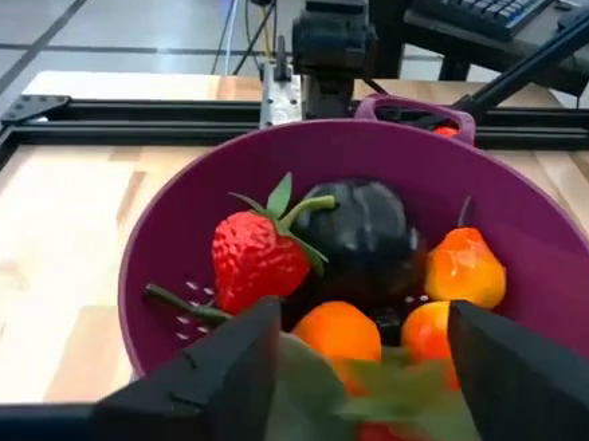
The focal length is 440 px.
How far ahead along the tool axis is the dark round fruit at x=354, y=236 from the TCP?
0.055m

How much should the hand move in the plane at right angles to the fingers to point right at the blurred leafy strawberry at x=396, y=437?
right 0.010m, then down 0.039m

